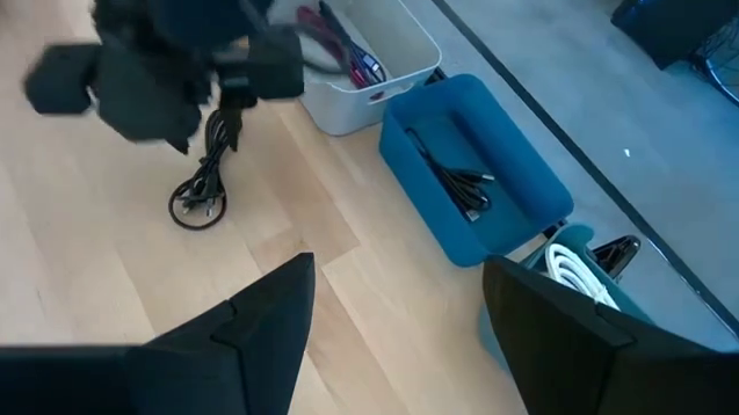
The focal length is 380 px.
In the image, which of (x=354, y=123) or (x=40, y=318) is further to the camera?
(x=354, y=123)

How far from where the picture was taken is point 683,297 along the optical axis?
150.3 centimetres

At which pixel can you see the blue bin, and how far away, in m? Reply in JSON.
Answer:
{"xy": [479, 183], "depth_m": 0.420}

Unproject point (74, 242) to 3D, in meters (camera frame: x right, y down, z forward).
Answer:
(-0.242, 0.029, 0.305)

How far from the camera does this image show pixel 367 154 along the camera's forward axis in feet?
1.36

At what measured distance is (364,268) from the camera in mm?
358

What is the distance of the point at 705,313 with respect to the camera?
149.4cm

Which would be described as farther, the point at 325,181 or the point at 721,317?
the point at 721,317

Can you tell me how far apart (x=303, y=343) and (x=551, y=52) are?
2311 millimetres

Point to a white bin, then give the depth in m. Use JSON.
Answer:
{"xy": [370, 46], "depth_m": 0.480}

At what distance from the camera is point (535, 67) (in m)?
1.91

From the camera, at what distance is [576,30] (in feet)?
7.04

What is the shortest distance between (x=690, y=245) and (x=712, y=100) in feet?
3.66

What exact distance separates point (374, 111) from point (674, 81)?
2.58 metres

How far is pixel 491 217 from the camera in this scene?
1.367 feet

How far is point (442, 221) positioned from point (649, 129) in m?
2.10

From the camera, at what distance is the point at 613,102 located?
1940mm

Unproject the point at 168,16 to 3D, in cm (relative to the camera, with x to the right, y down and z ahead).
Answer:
(-9.5, -9.1, 17.6)

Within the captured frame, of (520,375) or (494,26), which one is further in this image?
(494,26)
